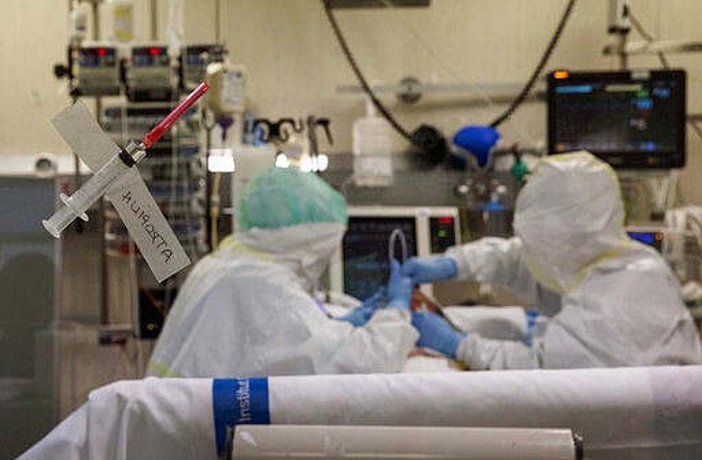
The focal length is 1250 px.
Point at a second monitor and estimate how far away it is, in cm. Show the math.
Location: (374, 242)
Edges: (329, 273), (457, 209)
Size in pixels = sqrt((457 - 329)**2 + (273 - 209)**2) = 143 px
Real size ~ 38.9 cm
Depth = focal length * real size / size in pixels = 1250 * 38.9 / 143 = 340.0 cm
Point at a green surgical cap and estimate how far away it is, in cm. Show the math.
Location: (288, 201)
Edges: (239, 201), (344, 199)
Size in pixels = sqrt((344 - 239)**2 + (201 - 199)**2) = 105 px
Real size ~ 23.7 cm
Depth = focal length * real size / size in pixels = 1250 * 23.7 / 105 = 282.1 cm
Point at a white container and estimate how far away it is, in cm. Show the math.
Location: (372, 150)
Edges: (369, 100), (373, 186)
Size in pixels = sqrt((373 - 369)**2 + (186 - 100)**2) = 86 px
Real size ~ 23.9 cm
Depth = focal length * real size / size in pixels = 1250 * 23.9 / 86 = 347.4 cm
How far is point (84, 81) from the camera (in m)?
2.965
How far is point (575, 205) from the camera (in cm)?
286.1
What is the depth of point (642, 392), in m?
1.857
